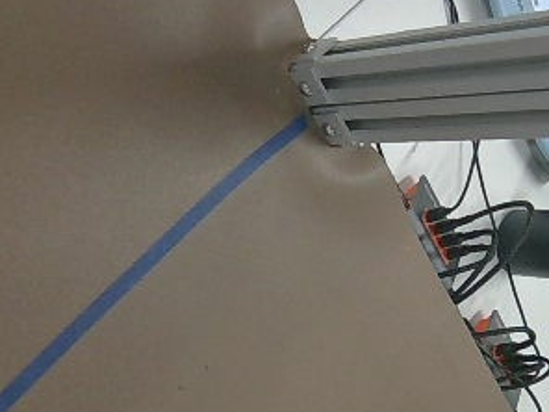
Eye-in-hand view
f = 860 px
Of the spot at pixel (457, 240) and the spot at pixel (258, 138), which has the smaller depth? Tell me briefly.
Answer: The spot at pixel (258, 138), by the look of it.
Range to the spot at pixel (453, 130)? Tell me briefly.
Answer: It's 50.2 centimeters away.
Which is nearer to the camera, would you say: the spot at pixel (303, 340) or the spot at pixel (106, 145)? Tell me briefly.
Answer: It looks like the spot at pixel (106, 145) is nearer.
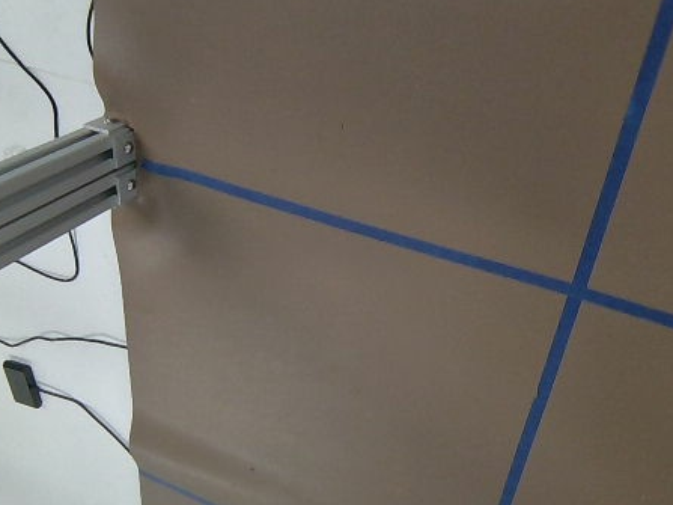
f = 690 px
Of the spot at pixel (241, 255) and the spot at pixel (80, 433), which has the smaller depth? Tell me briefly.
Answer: The spot at pixel (241, 255), by the look of it.
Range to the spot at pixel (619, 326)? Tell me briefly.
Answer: It's 47.2 centimeters away.
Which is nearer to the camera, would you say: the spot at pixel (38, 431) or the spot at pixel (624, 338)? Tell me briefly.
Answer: It looks like the spot at pixel (624, 338) is nearer.
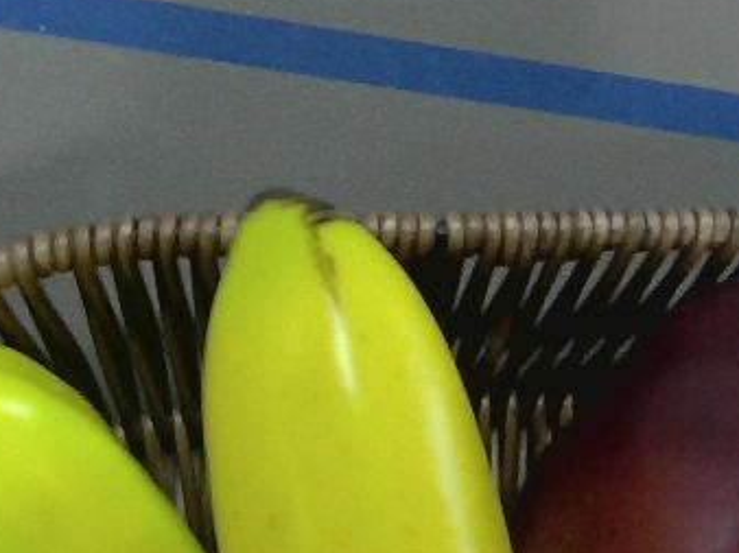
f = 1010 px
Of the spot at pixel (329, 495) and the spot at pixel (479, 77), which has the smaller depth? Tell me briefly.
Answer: The spot at pixel (329, 495), by the look of it.
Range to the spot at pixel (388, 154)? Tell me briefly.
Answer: It's 20.8 centimeters away.
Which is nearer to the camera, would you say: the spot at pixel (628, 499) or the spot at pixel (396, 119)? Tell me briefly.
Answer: It looks like the spot at pixel (628, 499) is nearer.
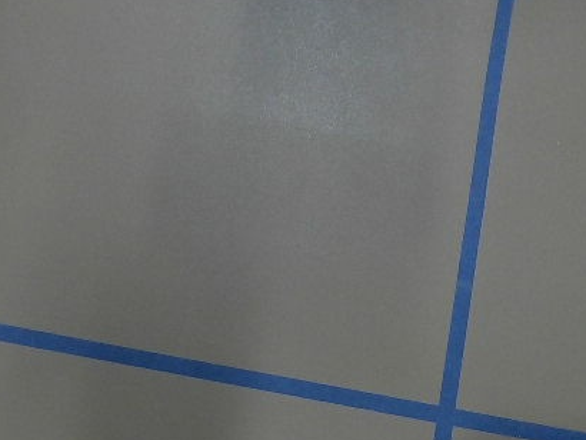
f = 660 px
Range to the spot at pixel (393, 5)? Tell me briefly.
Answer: It's 43.6 centimeters away.
